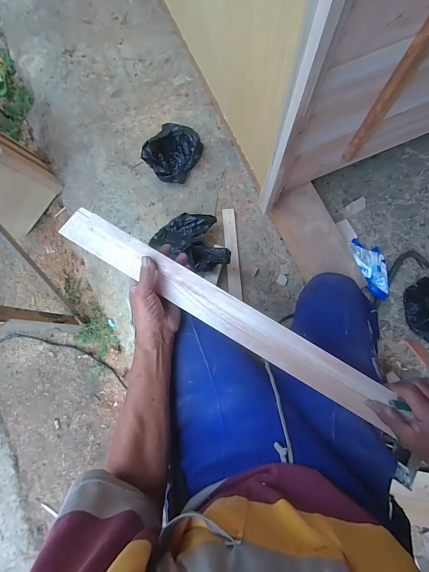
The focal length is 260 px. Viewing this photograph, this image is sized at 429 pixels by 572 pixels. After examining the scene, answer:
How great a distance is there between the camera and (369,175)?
77.9 cm

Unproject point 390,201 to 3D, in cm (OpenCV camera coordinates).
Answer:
(51.3, -24.7, 76.6)

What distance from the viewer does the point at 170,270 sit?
0.420 meters

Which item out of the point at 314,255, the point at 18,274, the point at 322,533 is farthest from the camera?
the point at 18,274

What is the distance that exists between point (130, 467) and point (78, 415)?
0.563 metres

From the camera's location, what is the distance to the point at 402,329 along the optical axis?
70.0 cm

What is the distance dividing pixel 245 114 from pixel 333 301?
1.618 feet

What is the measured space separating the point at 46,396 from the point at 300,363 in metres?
0.774

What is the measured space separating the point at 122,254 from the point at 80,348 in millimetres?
535

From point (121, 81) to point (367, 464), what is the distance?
3.981 feet

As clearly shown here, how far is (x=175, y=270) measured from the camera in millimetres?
418

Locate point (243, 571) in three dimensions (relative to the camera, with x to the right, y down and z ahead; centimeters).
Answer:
(2.1, 20.5, 18.9)

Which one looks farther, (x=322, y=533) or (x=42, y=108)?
(x=42, y=108)

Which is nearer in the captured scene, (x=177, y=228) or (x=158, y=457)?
(x=158, y=457)

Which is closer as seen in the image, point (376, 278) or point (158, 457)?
point (158, 457)

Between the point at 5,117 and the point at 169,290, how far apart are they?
107.4cm

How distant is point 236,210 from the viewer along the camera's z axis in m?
0.790

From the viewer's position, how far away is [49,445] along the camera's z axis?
76.5 centimetres

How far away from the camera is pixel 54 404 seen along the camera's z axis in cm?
78.7

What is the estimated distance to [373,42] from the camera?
1.231 ft

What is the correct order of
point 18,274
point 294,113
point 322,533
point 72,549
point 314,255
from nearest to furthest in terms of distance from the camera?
1. point 72,549
2. point 322,533
3. point 294,113
4. point 314,255
5. point 18,274

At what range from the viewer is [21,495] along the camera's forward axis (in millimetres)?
730

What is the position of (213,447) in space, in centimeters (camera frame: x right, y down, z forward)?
(-0.1, 22.7, 36.9)
